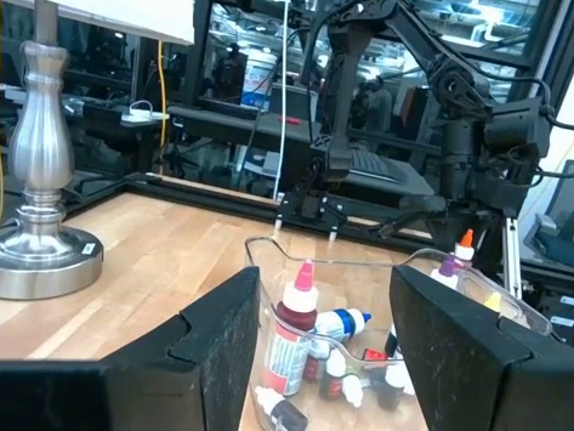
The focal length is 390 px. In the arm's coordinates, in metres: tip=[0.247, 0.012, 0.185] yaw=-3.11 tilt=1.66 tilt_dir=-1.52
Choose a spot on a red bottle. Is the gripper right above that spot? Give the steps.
Red bottle: at (296, 308)
Going straight down, the gripper lands: below the image
Error right in the image ≈ 0.014 m
Error up in the image ≈ 0.177 m
Image right, in the arm's axes = (cos(yaw), sin(yaw)) = (cos(-3.11), sin(-3.11)) = (-1.000, -0.032)
Image up, in the arm's axes = (-sin(yaw), cos(yaw)) = (0.032, -1.000)
Move = error right * image right + error up * image up = 0.014 * (-1.000, -0.032) + 0.177 * (0.032, -1.000) = (-0.008, -0.177) m
New position = tip + move = (0.247, 0.012) + (-0.008, -0.177) = (0.239, -0.165) m
Distance to move = sqrt((-0.008)^2 + (-0.177)^2) = 0.177 m
Lined up (within 0.02 m)? 0.177 >= 0.02, so no
